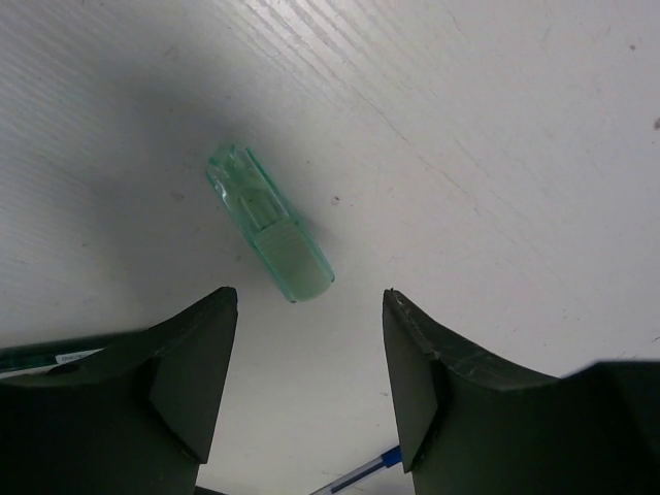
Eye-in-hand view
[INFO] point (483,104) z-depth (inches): 7.3
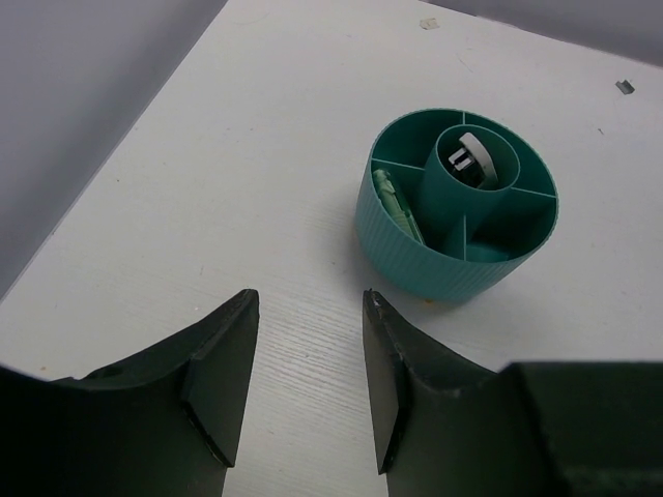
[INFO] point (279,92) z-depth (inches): 18.3
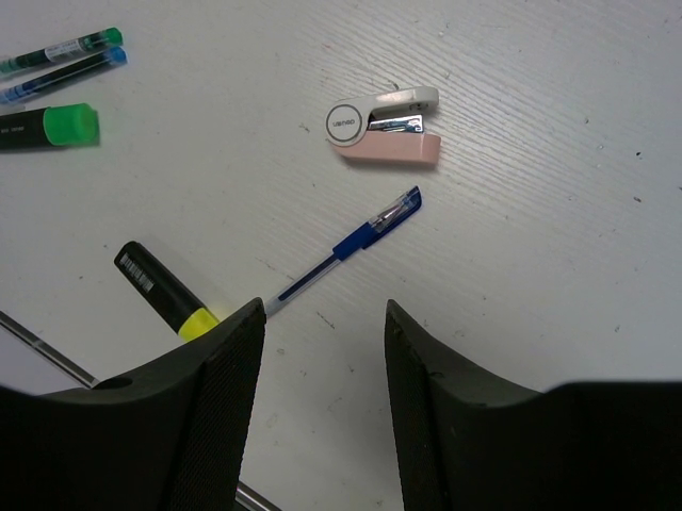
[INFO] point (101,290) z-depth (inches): 12.5
